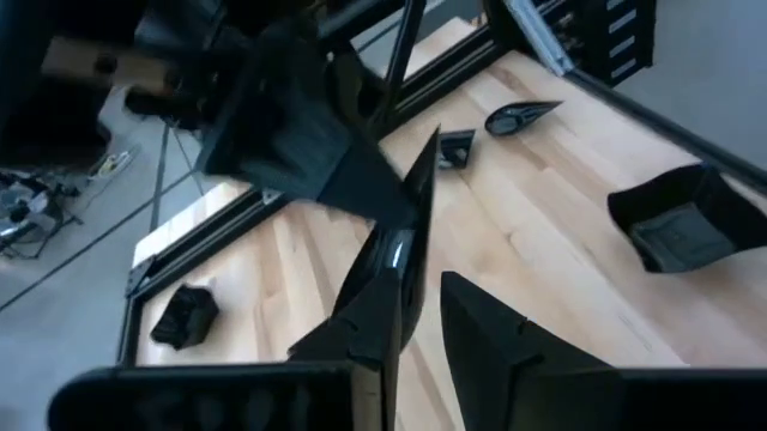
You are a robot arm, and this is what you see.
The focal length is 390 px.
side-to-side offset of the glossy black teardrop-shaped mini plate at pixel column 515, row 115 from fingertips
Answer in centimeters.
right 14.8 cm

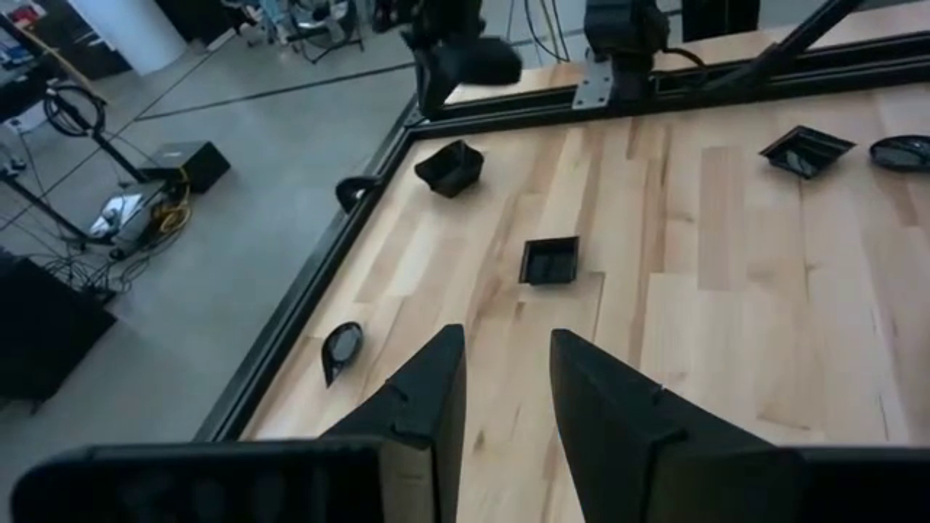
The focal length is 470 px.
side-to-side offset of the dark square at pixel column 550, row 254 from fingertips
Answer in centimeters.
right 7.8 cm

